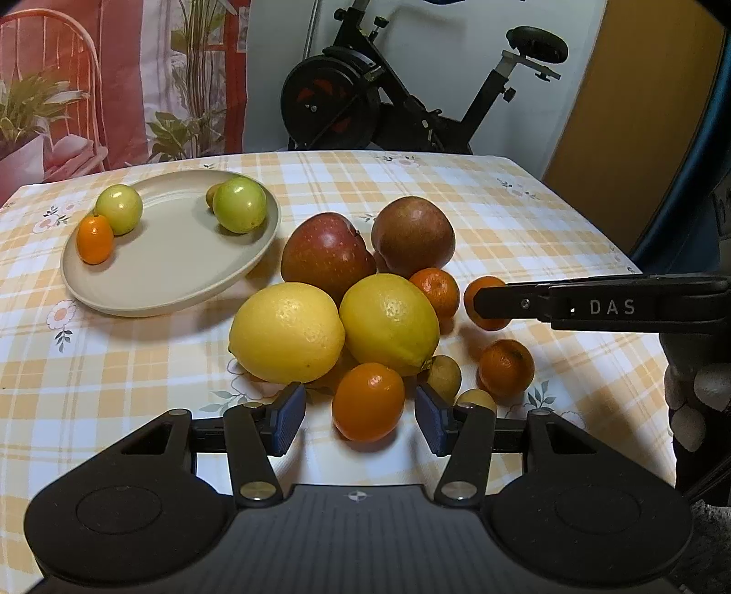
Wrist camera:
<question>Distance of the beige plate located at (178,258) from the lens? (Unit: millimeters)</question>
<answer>248 millimeters</answer>
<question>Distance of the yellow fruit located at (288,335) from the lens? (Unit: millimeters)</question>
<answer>166 millimeters</answer>
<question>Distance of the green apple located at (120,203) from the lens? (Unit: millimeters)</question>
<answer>233 millimeters</answer>
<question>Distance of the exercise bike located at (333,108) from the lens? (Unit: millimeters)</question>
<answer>1190 millimeters</answer>
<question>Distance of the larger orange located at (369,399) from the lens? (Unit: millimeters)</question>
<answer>146 millimeters</answer>
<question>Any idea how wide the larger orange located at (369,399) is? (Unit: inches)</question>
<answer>1.3 inches</answer>
